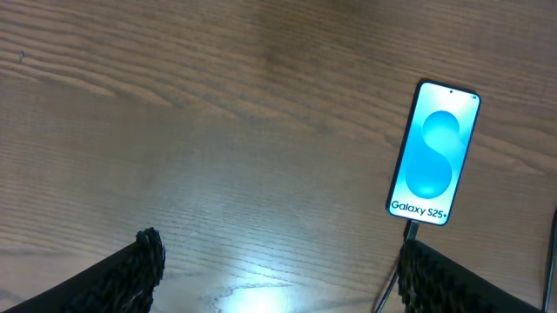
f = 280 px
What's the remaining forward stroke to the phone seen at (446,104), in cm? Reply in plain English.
Estimated 23.9 centimeters.
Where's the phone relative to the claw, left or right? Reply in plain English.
Right for the phone.
